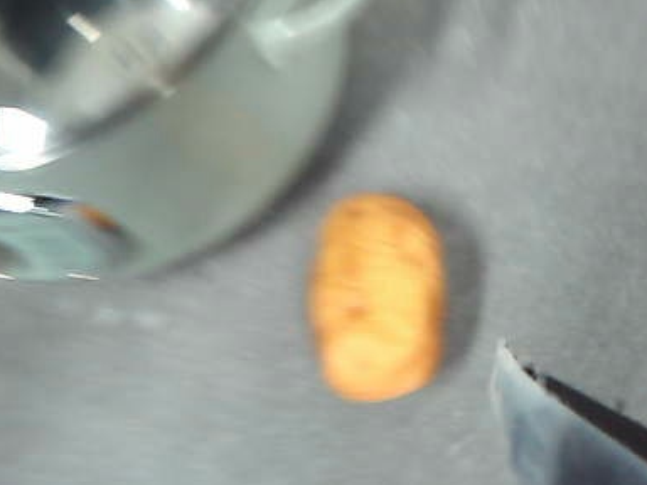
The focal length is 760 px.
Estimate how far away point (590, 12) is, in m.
0.382
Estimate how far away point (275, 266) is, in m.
0.379
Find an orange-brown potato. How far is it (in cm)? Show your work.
Pixel: (378, 292)
Opposite edges: (377, 194), (377, 399)
Apparent size = 399 - 194 = 205 px
True size ≈ 8.8 cm
Depth = focal length · true size / apparent size = 760 · 8.8 / 205 = 32.6 cm
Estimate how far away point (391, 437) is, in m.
0.330
